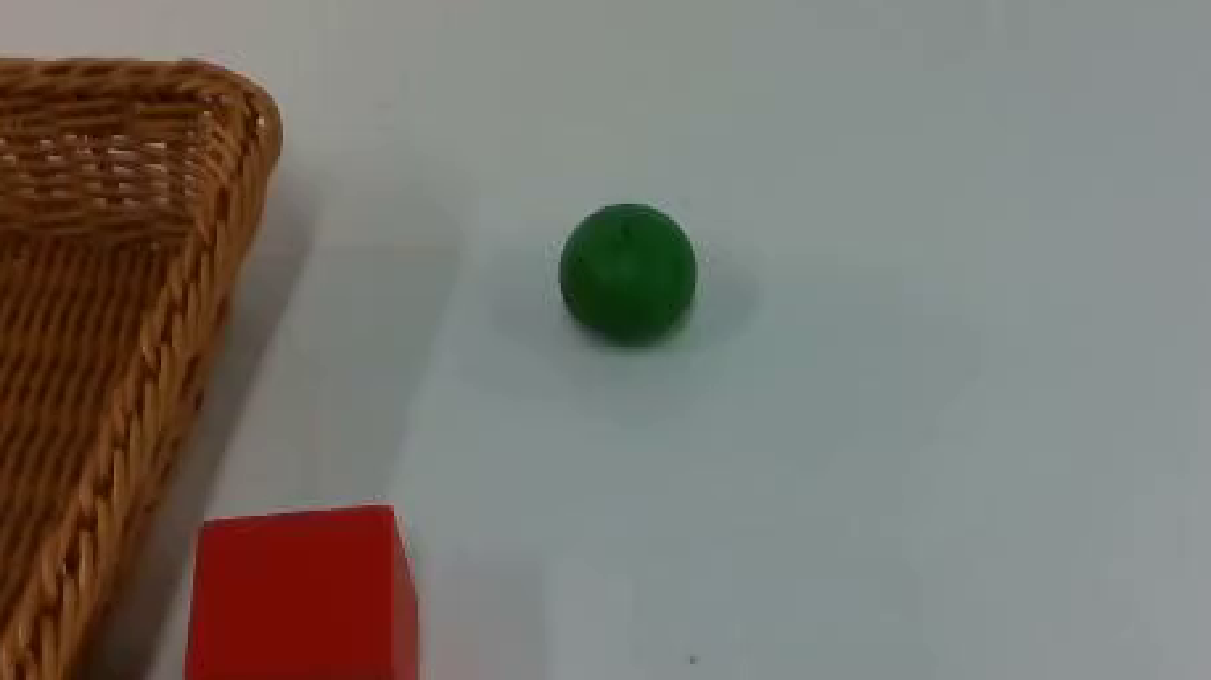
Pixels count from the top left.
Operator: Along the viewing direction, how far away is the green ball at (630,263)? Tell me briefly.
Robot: The green ball at (630,263) lies at roughly 0.501 m from the camera.
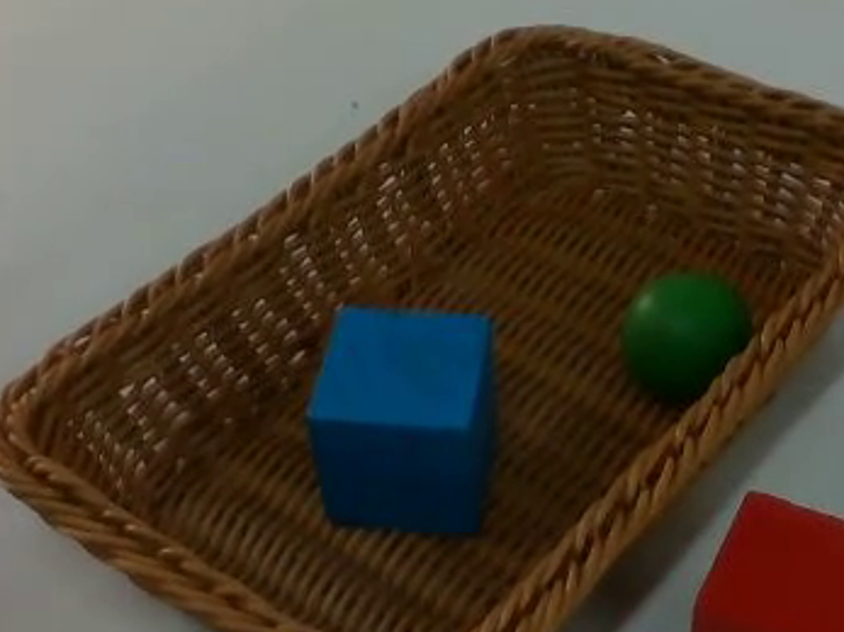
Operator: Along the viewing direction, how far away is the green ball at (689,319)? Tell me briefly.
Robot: The green ball at (689,319) lies at roughly 0.488 m from the camera.
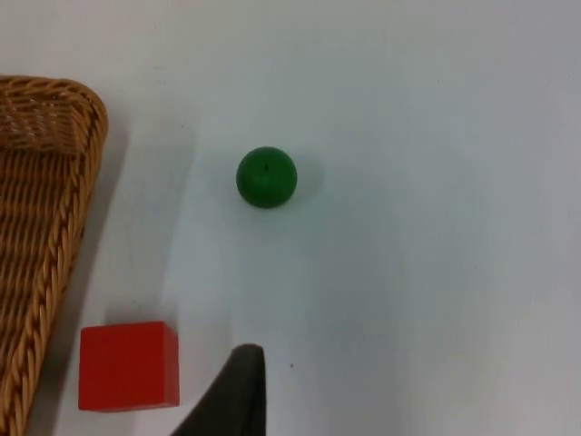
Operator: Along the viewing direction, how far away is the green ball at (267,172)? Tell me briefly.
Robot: The green ball at (267,172) lies at roughly 0.388 m from the camera.
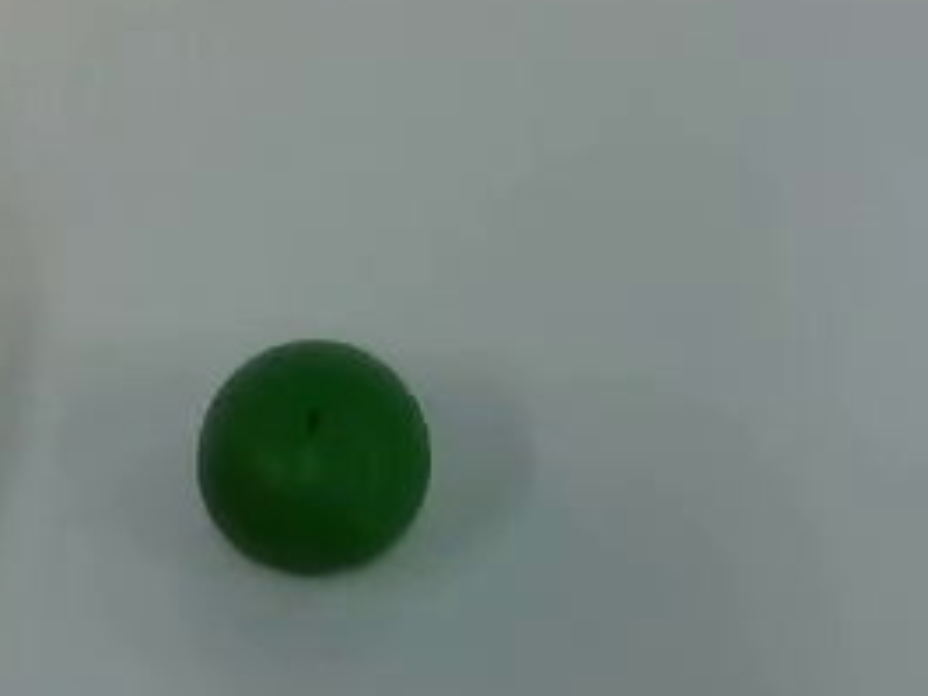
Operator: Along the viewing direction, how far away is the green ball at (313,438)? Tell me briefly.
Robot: The green ball at (313,438) lies at roughly 0.391 m from the camera.
